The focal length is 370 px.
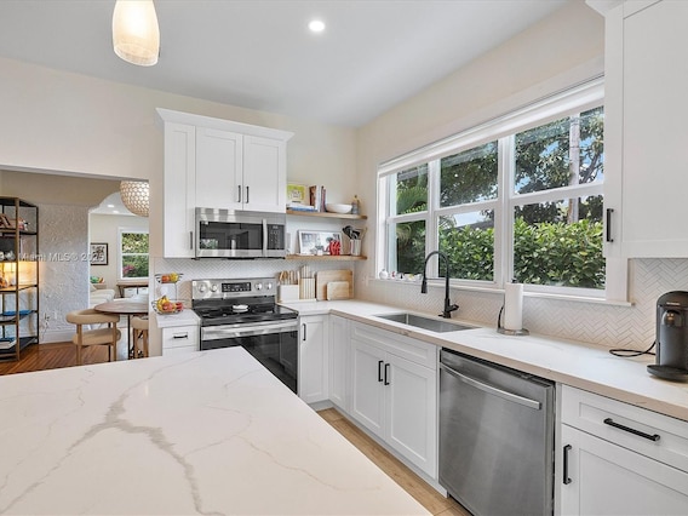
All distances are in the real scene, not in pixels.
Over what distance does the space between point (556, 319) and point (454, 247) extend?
0.95 meters

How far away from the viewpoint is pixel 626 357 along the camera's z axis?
162 centimetres

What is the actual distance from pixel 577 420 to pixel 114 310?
13.7 ft

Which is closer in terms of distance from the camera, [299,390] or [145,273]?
[299,390]

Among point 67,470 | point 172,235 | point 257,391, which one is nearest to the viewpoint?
point 67,470

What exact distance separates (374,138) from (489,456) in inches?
112

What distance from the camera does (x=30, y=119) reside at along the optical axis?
2642 mm

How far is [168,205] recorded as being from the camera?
280 centimetres

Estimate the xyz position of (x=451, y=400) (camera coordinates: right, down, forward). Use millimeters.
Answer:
(561, 746, 1956)

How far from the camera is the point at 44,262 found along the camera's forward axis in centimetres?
550

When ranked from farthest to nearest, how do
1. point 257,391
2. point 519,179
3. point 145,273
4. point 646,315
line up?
point 145,273 > point 519,179 > point 646,315 > point 257,391

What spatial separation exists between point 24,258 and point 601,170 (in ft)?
22.2

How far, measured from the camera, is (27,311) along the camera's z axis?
5.06 metres

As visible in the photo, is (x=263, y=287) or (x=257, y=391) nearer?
(x=257, y=391)

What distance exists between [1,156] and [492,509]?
3706mm

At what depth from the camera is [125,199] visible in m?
4.04

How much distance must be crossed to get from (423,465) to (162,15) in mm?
2946

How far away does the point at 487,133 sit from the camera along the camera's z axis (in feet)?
8.14

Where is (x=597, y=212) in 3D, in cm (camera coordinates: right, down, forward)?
(133, -24, 197)

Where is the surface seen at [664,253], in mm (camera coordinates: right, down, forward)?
(1218, -16, 1435)

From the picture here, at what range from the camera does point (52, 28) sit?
2.20 metres

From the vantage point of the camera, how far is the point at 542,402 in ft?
4.89

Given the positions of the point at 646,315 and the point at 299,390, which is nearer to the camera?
the point at 646,315
